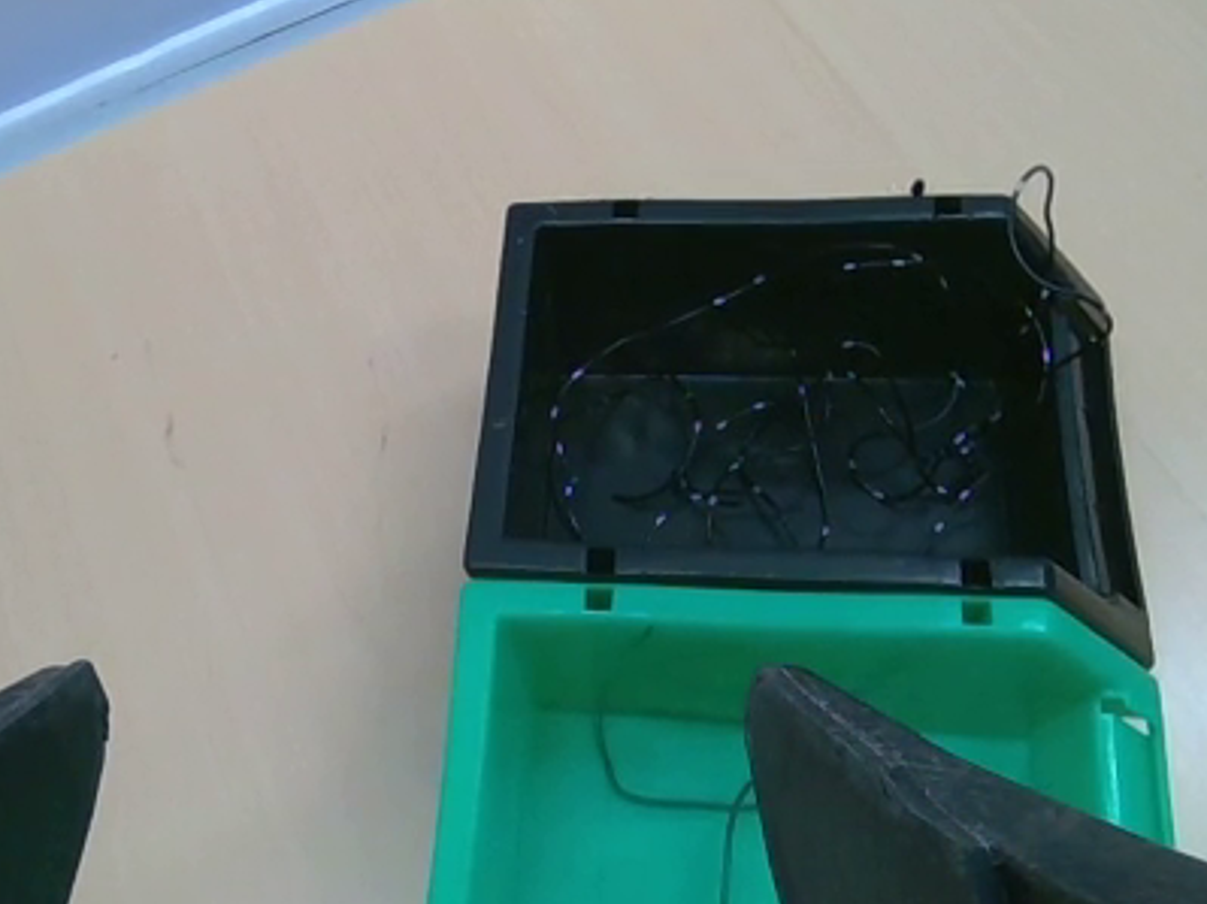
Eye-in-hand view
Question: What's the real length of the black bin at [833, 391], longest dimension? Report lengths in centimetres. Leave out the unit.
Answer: 17.7

